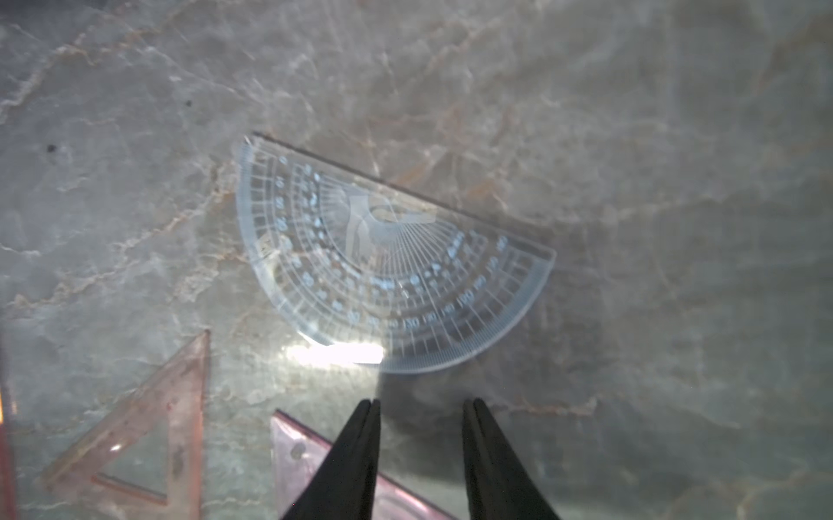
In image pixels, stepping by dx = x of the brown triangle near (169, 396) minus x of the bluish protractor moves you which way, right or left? left
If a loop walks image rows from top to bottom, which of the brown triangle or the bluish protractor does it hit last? the brown triangle
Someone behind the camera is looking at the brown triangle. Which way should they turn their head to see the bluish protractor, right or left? right
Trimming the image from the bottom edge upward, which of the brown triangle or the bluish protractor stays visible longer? the bluish protractor
